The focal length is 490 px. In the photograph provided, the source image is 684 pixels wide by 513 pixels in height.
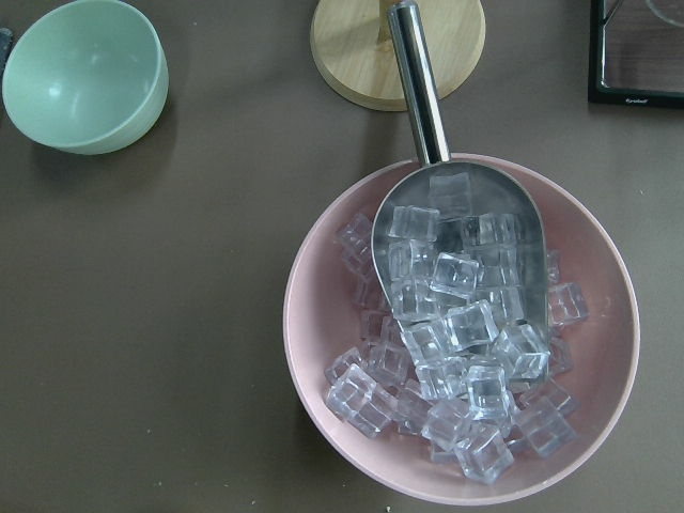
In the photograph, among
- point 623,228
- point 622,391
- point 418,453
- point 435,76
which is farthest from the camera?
point 435,76

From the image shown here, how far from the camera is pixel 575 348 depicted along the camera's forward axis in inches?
12.63

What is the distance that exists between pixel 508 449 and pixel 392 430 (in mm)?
72

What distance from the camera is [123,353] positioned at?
395 mm

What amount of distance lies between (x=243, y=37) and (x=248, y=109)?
0.073 meters

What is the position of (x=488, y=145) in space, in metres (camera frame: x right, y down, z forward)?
(0.119, -0.089, 0.403)

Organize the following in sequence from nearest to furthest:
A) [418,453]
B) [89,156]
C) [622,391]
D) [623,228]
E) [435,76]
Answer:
[622,391], [418,453], [623,228], [435,76], [89,156]

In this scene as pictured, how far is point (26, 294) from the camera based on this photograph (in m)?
0.415

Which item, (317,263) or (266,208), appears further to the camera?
(266,208)

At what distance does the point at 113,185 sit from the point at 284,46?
7.66 inches

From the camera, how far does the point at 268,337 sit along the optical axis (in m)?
0.386

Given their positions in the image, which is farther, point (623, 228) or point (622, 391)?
point (623, 228)

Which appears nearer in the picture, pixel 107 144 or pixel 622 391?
pixel 622 391

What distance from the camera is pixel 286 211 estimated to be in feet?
1.339

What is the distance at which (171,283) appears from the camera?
0.404m

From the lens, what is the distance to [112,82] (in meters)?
0.441

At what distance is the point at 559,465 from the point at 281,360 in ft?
0.667

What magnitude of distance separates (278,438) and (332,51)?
0.319 meters

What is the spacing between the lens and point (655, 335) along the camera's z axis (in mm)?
358

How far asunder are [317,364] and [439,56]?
27.3 centimetres

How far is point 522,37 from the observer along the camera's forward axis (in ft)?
1.383

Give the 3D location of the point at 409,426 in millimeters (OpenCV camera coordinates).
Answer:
(43, 110, 317)

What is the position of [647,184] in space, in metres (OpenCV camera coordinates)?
(0.236, -0.055, 0.383)
